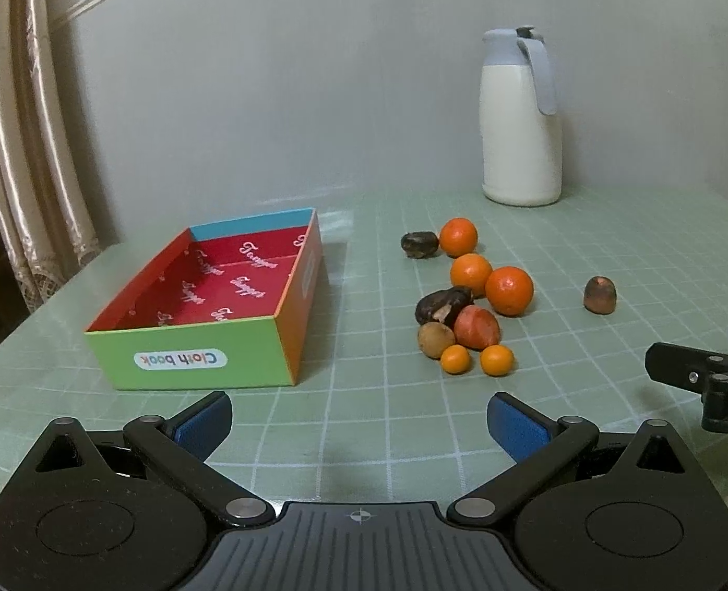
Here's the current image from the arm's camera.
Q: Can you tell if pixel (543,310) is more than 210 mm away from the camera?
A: Yep
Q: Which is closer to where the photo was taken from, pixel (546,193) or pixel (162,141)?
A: Pixel (546,193)
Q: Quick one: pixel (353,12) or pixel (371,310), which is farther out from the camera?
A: Pixel (353,12)
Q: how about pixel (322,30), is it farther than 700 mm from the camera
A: Nope
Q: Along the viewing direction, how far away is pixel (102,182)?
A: Around 650 mm
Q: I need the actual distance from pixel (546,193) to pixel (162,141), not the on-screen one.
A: Around 657 mm
